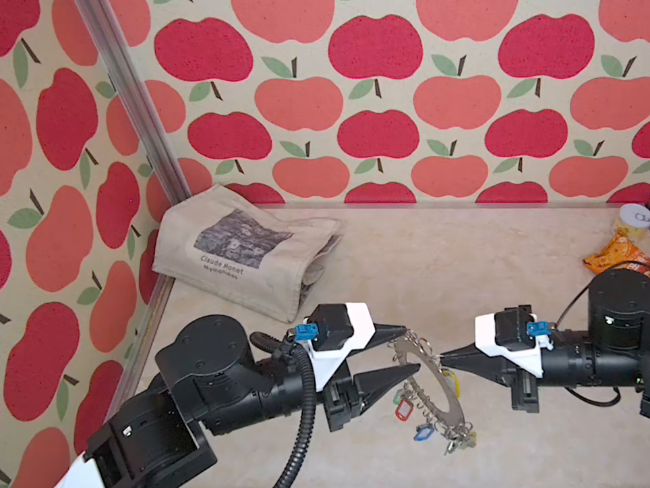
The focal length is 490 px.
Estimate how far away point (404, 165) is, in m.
1.20
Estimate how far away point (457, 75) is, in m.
1.03
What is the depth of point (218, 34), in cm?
95.6
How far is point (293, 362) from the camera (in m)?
0.47
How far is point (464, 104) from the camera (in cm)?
107.4
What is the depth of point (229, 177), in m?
1.20
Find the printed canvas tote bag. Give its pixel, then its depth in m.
(220, 243), 1.061 m
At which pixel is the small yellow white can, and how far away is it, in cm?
(634, 217), 113.7 cm
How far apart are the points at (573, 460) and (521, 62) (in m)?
0.76
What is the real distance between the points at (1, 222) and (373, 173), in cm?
73.2
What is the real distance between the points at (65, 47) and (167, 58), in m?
0.19
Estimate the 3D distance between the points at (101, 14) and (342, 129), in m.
0.49
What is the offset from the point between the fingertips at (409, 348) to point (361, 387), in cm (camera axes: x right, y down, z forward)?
-4.6, 2.4, -6.3
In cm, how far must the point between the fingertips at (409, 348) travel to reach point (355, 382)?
8.3
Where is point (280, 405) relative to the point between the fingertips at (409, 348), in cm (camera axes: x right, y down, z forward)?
-12.0, 4.1, -6.1
